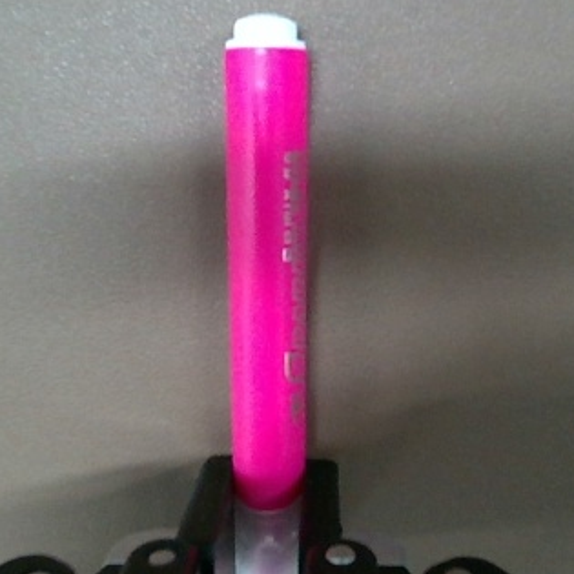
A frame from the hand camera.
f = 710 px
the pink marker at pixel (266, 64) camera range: 12 cm
